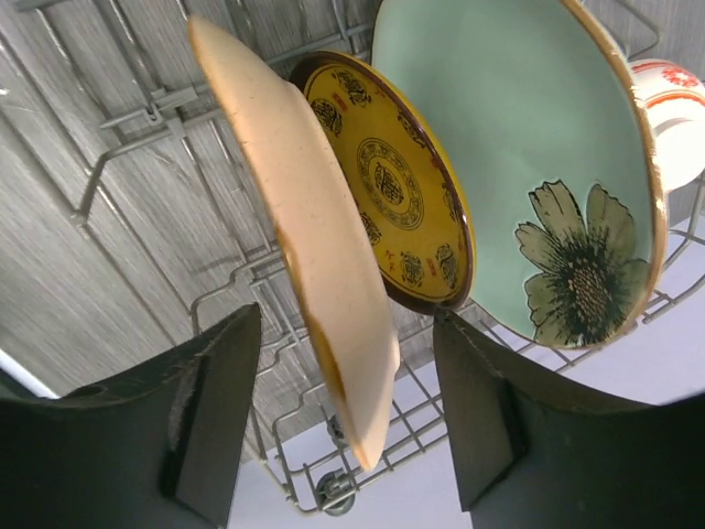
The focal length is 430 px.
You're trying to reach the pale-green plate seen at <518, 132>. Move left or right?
Right
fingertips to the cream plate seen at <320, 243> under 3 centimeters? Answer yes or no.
No
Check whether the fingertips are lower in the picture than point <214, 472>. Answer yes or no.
No
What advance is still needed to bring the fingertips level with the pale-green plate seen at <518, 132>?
8.8 centimeters
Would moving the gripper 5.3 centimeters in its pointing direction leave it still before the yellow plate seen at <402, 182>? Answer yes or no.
Yes
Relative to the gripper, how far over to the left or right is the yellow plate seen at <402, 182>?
Right 2.7 centimeters
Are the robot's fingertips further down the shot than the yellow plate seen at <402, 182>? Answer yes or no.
Yes
